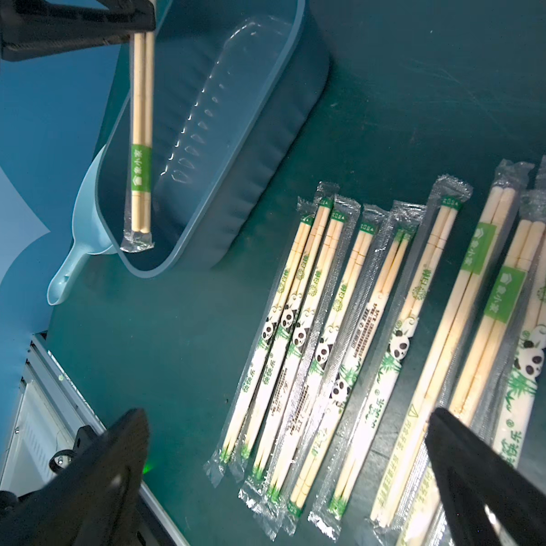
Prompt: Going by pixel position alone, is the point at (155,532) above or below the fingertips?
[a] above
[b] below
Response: b

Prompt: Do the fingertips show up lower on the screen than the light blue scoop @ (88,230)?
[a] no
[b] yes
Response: b

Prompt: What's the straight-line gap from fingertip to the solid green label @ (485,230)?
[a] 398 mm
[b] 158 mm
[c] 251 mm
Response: b

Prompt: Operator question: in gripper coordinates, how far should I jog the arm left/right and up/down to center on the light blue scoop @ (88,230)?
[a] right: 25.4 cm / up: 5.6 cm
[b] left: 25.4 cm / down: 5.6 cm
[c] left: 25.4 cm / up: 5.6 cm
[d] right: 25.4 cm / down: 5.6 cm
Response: b

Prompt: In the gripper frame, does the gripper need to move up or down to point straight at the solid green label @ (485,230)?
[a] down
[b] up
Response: b

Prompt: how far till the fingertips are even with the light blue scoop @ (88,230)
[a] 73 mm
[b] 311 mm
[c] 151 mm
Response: b

